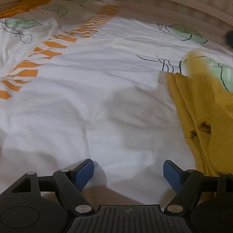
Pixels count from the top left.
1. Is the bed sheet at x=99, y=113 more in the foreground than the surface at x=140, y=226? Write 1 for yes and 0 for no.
0
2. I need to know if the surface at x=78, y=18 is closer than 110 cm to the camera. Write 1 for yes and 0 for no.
1
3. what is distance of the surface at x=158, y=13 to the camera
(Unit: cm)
Looks like 82.7 cm.
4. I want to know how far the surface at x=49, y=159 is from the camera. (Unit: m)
Maybe 0.129 m.
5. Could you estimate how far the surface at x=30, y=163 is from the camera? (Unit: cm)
12.3 cm.
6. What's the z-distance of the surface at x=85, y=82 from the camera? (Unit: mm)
Close to 223 mm.
